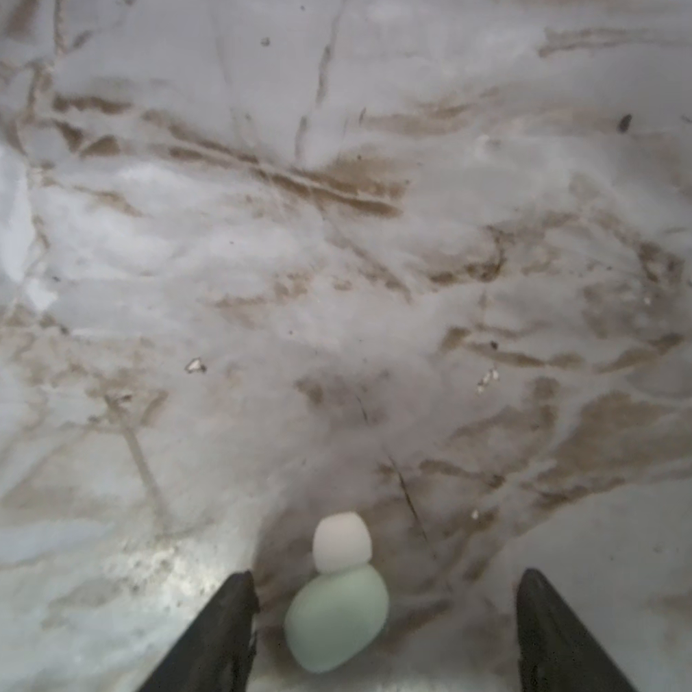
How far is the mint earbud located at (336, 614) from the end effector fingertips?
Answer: 10 millimetres
